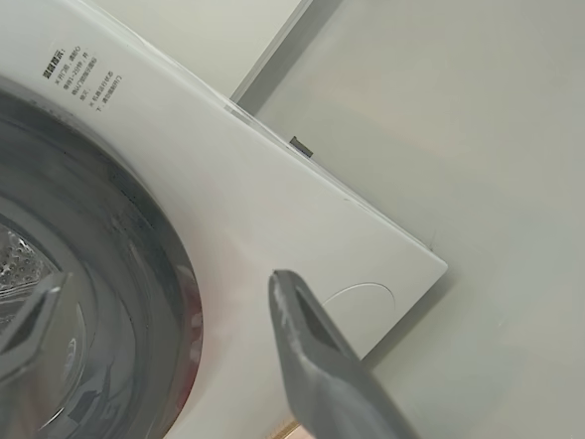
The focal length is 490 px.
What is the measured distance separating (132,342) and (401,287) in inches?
11.64

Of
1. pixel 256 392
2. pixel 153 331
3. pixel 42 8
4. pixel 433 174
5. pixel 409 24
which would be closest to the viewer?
pixel 42 8

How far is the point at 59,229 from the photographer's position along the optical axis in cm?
35.5

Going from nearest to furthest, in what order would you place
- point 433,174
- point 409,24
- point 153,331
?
point 153,331, point 433,174, point 409,24

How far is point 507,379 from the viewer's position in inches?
19.82

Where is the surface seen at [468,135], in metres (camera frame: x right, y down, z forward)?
(0.218, -0.104, 0.691)

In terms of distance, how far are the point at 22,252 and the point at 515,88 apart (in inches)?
23.65

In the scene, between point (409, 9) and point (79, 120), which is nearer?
point (79, 120)

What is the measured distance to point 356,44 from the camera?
1002 millimetres

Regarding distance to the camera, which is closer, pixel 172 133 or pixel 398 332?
pixel 172 133

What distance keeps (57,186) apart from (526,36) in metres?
0.62

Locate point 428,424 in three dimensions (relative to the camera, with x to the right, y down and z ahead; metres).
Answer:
(0.143, 0.218, 0.534)

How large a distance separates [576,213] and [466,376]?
193 mm

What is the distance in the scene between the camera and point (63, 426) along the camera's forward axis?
0.43 meters

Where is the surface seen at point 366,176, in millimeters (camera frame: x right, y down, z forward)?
(110, -65, 801)

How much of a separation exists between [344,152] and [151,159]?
536 millimetres

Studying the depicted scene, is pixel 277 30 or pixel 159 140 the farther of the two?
pixel 277 30

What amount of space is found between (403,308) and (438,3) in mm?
542

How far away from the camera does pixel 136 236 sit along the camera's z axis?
0.37 metres

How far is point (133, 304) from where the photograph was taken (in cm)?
39.9

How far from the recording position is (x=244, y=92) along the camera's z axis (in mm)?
1134

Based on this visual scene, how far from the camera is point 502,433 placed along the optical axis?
48.1 centimetres

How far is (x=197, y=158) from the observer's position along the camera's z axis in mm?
395
